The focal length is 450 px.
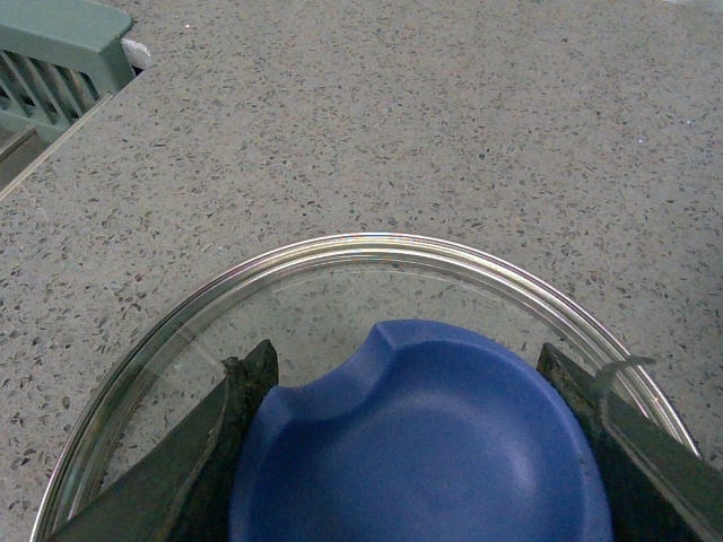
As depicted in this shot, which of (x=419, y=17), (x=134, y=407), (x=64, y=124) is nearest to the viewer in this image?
(x=134, y=407)

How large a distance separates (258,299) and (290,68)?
0.135 meters

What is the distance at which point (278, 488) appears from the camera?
6.9 centimetres

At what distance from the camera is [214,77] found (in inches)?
8.56

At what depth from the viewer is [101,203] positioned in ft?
0.555

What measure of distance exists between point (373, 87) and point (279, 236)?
0.330 feet

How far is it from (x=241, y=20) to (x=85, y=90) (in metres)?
0.097

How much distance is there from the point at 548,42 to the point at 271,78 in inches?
6.14

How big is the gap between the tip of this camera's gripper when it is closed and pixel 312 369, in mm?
44

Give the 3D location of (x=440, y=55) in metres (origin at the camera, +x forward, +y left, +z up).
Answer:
(0.237, -0.041, 0.117)

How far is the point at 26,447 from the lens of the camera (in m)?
0.120

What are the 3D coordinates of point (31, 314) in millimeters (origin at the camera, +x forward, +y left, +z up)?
(142, 105, -11)

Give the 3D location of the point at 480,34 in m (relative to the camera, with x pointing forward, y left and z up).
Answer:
(0.251, -0.067, 0.137)

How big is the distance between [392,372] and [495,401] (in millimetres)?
18

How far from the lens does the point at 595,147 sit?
20.2 cm

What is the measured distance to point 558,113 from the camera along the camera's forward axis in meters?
0.215

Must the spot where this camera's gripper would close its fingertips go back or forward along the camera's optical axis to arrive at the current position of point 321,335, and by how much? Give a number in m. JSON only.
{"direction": "forward", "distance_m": 0.041}

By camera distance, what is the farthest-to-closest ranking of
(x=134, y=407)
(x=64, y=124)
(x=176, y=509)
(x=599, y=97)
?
(x=64, y=124) → (x=599, y=97) → (x=134, y=407) → (x=176, y=509)

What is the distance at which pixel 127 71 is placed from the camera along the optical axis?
0.240 m

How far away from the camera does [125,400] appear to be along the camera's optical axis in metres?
0.126

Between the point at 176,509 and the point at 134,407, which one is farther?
the point at 134,407

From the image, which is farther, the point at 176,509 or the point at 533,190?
the point at 533,190

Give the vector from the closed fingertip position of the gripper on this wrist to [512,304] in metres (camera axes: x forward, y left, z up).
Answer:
(0.048, -0.040, 0.010)

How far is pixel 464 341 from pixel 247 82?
188mm

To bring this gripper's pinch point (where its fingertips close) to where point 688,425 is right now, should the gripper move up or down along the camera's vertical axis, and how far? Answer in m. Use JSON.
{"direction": "down", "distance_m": 0.025}

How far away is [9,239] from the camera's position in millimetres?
158
